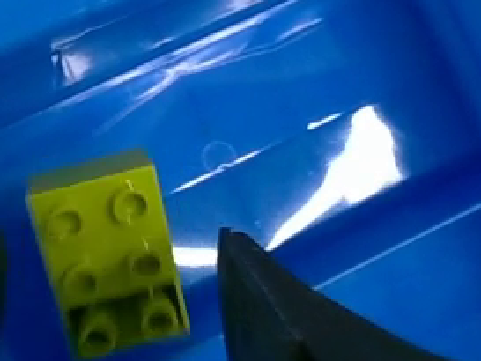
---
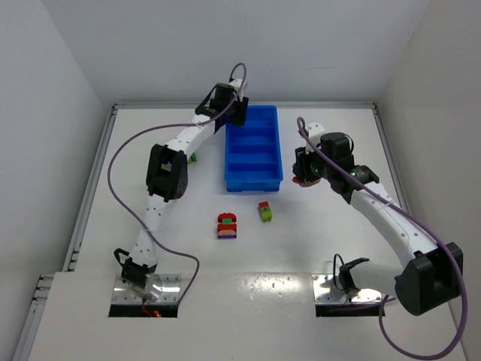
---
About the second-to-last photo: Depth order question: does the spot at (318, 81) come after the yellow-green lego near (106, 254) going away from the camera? yes
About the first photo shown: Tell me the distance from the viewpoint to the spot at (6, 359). 0.204 meters
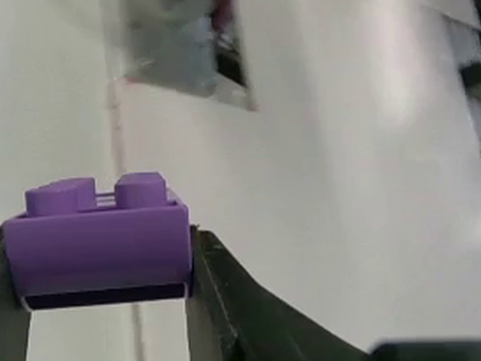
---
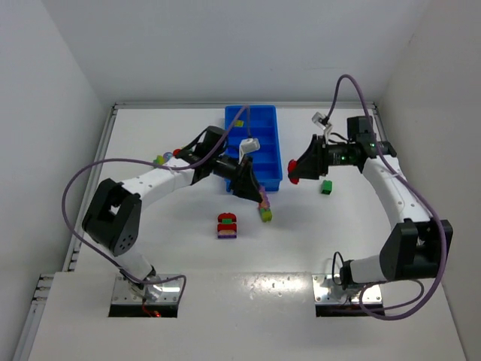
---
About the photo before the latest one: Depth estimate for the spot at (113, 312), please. 0.381 meters
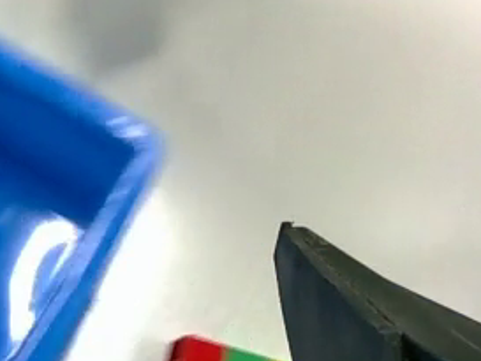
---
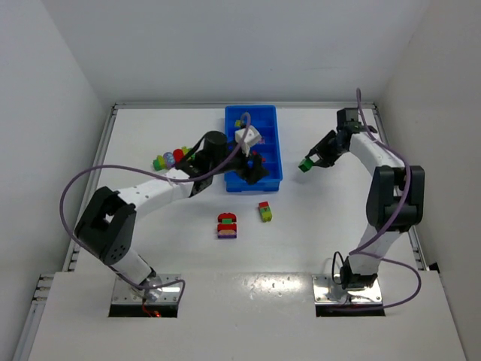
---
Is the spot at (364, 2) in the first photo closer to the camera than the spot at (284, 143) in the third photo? yes
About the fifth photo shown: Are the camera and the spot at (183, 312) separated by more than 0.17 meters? yes
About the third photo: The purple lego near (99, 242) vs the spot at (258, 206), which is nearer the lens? the purple lego near (99, 242)
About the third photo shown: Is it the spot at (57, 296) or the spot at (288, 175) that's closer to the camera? the spot at (57, 296)
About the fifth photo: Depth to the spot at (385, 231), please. 0.382 meters
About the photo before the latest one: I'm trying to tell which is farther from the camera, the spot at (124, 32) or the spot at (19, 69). the spot at (124, 32)
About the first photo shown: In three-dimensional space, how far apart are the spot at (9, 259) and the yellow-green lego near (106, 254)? 0.059 meters
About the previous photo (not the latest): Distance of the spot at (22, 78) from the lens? 0.262 meters
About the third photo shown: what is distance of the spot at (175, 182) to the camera 0.442 meters
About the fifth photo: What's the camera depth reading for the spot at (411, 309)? 0.101 meters
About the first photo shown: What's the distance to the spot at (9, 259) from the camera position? 0.211 meters
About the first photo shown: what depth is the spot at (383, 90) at 0.243 meters
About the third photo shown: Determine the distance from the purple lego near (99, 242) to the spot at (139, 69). 0.344 meters
